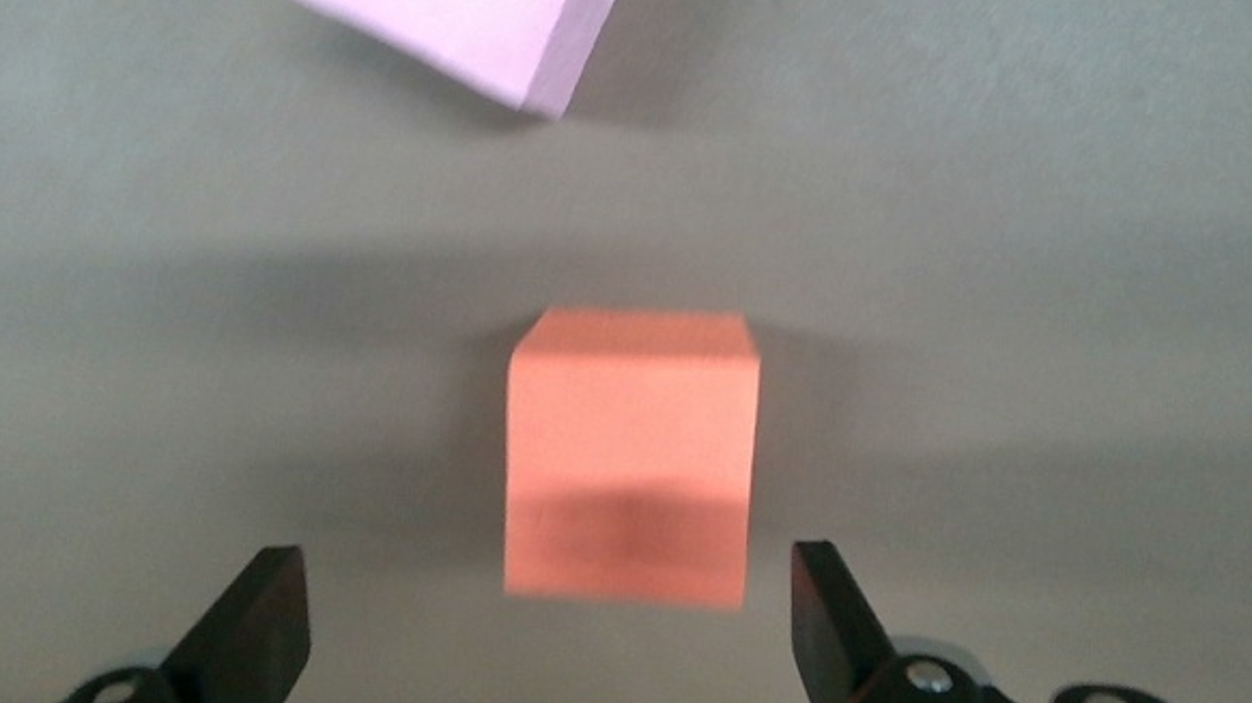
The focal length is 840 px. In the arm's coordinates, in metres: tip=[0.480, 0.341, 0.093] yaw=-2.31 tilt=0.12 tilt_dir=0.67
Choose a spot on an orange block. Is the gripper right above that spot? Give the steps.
Orange block: pixel (633, 454)
Spot straight below the gripper: (578, 483)
Offset right in the image ≈ 0.013 m
Offset up in the image ≈ 0.008 m
Image right, in the arm's axes = (cos(yaw), sin(yaw)) = (cos(-2.31), sin(-2.31)) = (-0.674, -0.739)
Image up, in the arm's axes = (-sin(yaw), cos(yaw)) = (0.739, -0.674)
Move = offset right × image right + offset up × image up = 0.013 × (-0.674, -0.739) + 0.008 × (0.739, -0.674) = (-0.003, -0.015) m
Target = tip + move = (0.480, 0.341) + (-0.003, -0.015) = (0.477, 0.326) m
Length of the move = √((-0.003)² + (-0.015)²) = 0.015 m
Lined up (within 0.02 m)? 0.015 < 0.02, so yes
